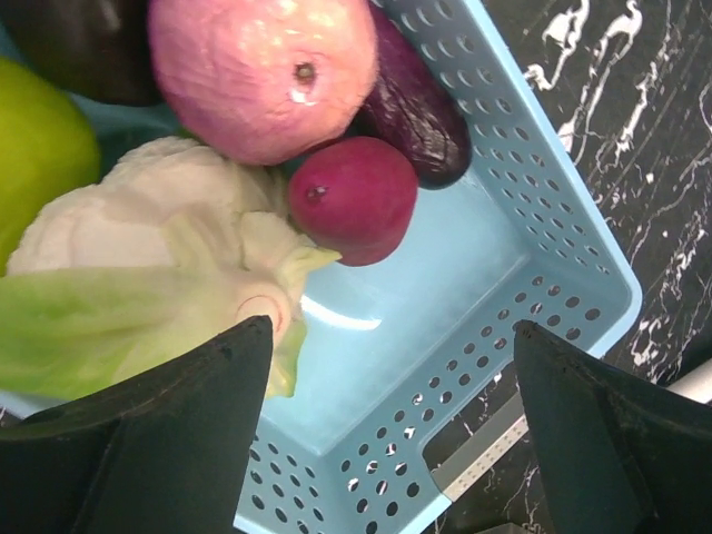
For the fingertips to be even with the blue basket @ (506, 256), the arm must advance 12.0 cm.
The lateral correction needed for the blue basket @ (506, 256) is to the right.
